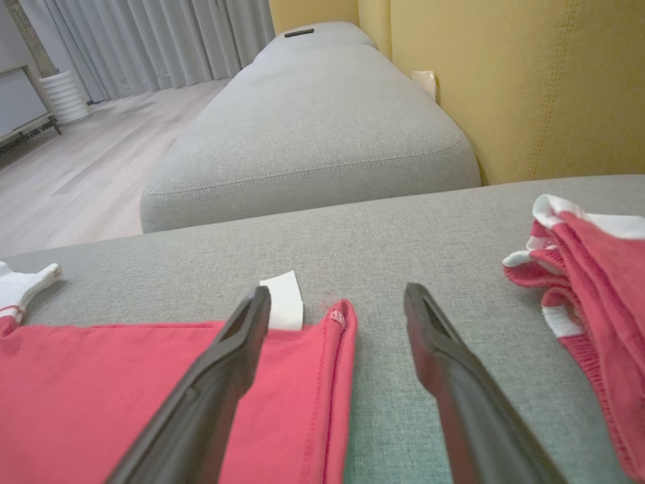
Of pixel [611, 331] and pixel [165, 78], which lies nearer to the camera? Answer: Pixel [611, 331].
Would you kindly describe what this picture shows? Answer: Two dark gripper fingers reach over a grey sofa seat with red and white clothing on it, with yellow backrests, a pale wood-look floor, grey curtains and a white plant pot beyond.
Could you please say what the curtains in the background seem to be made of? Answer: Grey fabric.
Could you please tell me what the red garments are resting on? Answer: They are resting on a grey upholstered seat, which looks like part of a sofa.
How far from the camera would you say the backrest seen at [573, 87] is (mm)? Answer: 377 millimetres.
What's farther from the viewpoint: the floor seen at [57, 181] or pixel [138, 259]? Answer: The floor seen at [57, 181].
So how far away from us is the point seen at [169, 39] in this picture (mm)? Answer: 3199 millimetres.
